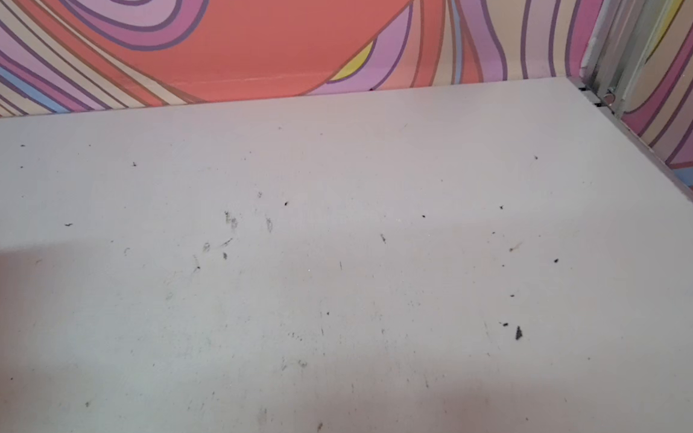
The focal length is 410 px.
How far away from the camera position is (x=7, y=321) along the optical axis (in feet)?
0.702

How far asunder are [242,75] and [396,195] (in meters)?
0.212

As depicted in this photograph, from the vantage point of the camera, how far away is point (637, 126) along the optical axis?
369 mm

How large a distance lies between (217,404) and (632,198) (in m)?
0.274

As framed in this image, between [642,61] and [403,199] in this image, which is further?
[642,61]

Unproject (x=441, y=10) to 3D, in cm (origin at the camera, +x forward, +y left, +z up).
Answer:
(36.1, -8.4, 16.9)

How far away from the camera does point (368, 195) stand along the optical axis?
0.275m

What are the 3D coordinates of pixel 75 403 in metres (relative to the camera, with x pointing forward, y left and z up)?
(0.180, 0.122, -0.079)

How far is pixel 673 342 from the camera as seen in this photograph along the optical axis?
19.0 centimetres

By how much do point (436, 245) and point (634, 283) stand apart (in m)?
0.106

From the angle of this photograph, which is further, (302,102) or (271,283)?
(302,102)

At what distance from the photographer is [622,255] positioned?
0.230 meters

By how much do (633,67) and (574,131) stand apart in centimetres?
10.8

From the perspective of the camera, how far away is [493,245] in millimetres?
238

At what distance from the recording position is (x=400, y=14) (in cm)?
36.2

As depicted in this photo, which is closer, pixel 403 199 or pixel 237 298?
pixel 237 298

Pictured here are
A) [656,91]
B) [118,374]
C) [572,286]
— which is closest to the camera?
[118,374]

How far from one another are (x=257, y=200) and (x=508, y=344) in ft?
0.574

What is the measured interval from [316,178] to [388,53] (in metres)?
0.159

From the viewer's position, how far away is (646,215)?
9.96 inches

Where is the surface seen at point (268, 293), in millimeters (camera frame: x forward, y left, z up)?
(219, 42, -39)

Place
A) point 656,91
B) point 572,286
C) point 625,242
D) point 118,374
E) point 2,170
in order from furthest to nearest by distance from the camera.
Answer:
point 656,91 > point 2,170 > point 625,242 > point 572,286 > point 118,374

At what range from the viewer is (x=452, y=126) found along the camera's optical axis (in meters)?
0.336
